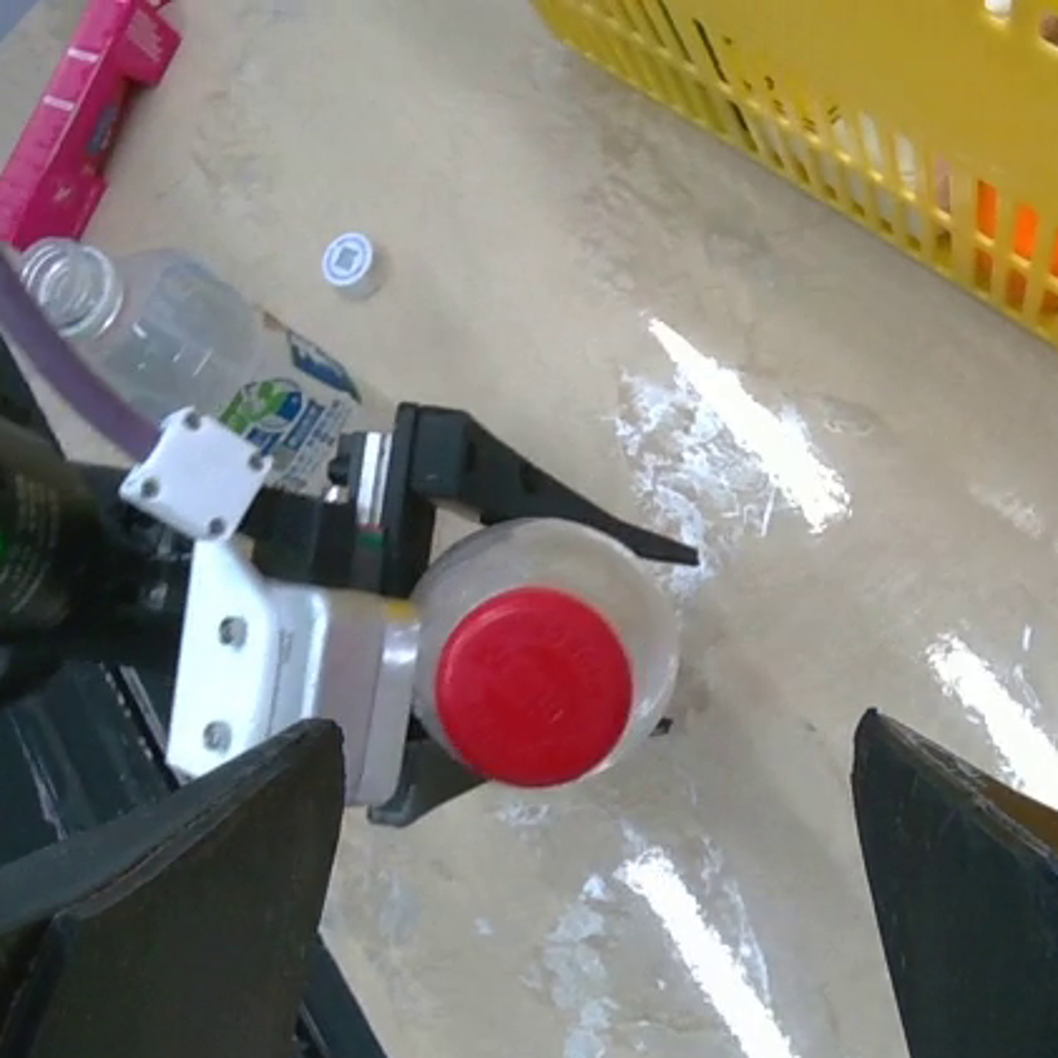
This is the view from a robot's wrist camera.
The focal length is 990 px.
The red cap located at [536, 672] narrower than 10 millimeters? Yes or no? No
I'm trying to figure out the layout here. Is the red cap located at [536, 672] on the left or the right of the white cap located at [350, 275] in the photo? right
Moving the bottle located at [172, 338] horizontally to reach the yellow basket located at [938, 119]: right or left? right
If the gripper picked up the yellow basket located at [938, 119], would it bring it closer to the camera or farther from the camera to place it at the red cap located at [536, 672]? closer
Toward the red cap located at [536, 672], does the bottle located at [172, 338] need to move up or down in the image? down
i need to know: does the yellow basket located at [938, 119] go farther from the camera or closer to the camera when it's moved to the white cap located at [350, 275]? farther
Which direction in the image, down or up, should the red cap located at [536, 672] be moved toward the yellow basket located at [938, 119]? up
